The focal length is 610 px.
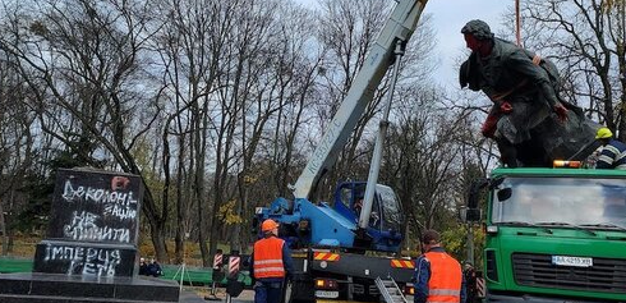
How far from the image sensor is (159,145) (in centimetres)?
4337

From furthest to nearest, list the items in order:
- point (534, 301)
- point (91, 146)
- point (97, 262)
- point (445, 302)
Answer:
point (91, 146) > point (97, 262) > point (534, 301) > point (445, 302)

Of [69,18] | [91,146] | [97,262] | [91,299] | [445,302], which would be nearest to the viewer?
[445,302]

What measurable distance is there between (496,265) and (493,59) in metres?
3.35

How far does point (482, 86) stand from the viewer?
10.3 metres

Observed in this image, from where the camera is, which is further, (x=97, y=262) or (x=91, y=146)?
(x=91, y=146)

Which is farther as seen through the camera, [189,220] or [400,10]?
[189,220]

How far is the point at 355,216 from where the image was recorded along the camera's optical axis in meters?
13.9

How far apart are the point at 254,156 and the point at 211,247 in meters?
6.38

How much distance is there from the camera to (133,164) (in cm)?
2970

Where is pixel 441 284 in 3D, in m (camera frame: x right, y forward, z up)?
(1.36, 6.43, -1.40)

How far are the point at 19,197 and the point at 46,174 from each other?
26.3 ft

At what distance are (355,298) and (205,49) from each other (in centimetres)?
2071

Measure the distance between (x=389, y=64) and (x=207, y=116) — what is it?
1968 cm

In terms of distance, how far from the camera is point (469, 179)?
4129cm

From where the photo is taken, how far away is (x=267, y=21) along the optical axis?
103ft

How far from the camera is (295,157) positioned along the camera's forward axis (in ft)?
129

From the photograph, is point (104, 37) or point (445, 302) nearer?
point (445, 302)

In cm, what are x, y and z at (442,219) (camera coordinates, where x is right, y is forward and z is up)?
(1047, 4917, -547)

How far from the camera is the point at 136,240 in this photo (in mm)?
13345

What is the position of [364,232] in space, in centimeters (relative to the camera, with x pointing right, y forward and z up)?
(109, 1284, -169)

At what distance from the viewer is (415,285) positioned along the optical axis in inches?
254

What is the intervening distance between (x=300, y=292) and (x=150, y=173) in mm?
39957
